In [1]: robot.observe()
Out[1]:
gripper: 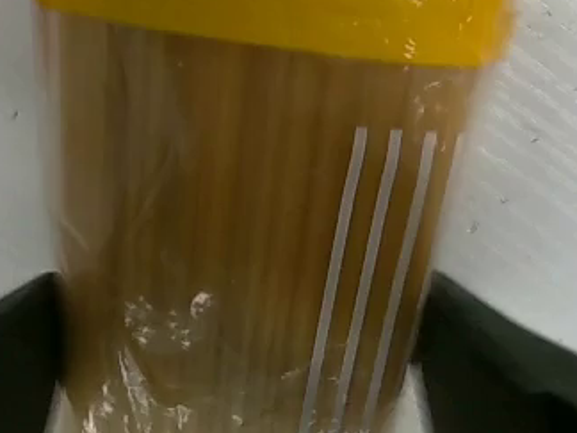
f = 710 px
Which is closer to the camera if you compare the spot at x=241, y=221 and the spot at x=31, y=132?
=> the spot at x=241, y=221
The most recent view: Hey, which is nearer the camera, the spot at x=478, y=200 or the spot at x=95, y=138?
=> the spot at x=95, y=138
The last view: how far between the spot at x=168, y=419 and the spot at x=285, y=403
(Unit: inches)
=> 0.9 inches
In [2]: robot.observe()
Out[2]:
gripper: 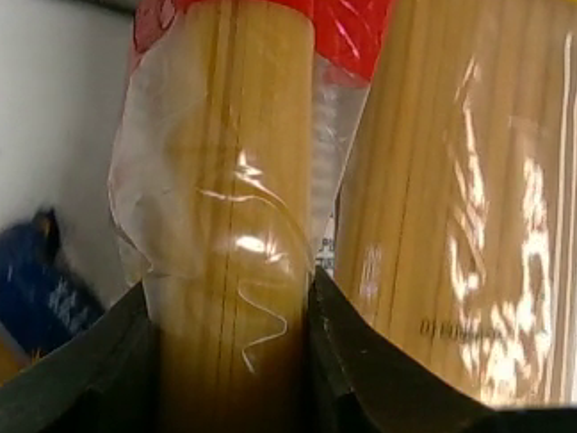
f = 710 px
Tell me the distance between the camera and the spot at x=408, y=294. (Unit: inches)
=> 7.6 inches
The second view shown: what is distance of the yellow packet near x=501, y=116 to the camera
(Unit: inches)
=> 7.9 inches
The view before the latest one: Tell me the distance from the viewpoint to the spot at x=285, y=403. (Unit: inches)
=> 4.9 inches
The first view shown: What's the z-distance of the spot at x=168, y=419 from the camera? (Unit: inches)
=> 5.1 inches
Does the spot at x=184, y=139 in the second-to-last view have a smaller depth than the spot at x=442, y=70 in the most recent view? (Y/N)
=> Y
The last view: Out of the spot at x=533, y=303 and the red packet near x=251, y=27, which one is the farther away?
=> the spot at x=533, y=303
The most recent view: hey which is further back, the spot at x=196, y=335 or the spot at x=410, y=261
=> the spot at x=410, y=261
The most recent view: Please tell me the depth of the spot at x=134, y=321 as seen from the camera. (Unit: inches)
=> 4.3 inches
